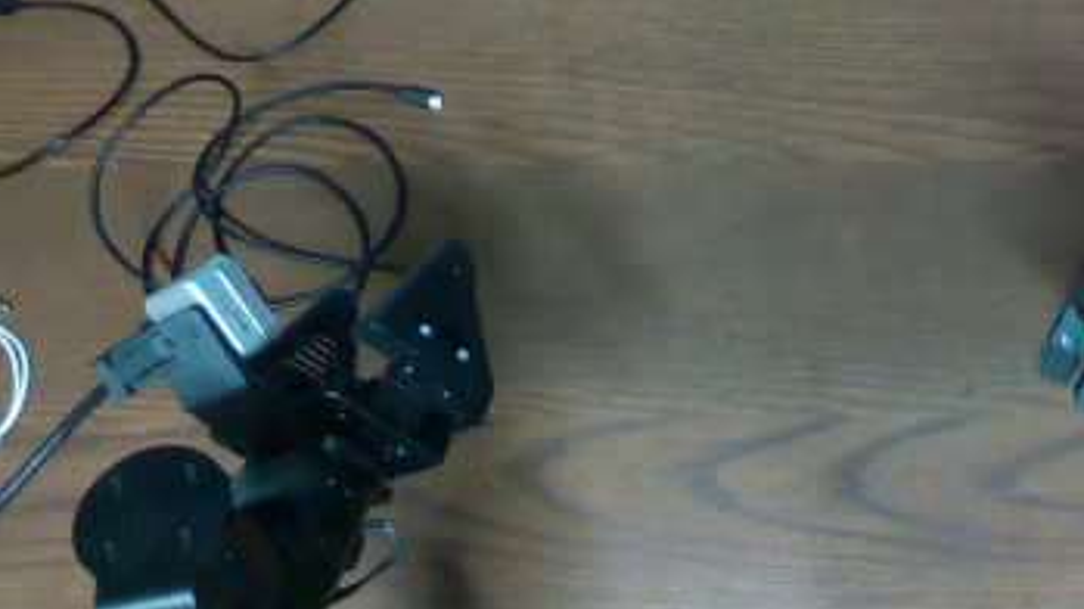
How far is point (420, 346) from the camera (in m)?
0.60
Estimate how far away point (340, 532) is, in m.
0.60
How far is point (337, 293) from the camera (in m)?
0.71
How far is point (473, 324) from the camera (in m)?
0.65
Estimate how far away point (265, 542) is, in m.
0.54
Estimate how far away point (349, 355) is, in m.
0.71
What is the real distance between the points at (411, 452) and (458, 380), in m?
0.04
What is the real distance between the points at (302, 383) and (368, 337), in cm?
5.4
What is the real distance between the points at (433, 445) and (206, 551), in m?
0.13
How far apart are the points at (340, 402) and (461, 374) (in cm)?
5.3
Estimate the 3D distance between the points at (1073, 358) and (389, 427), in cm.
34.7
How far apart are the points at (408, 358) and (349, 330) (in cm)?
12.2
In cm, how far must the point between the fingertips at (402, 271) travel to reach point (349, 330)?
5.0
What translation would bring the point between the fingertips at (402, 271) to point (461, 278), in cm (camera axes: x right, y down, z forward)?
3.6, 0.2, -3.8
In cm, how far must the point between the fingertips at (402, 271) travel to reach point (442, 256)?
5.3
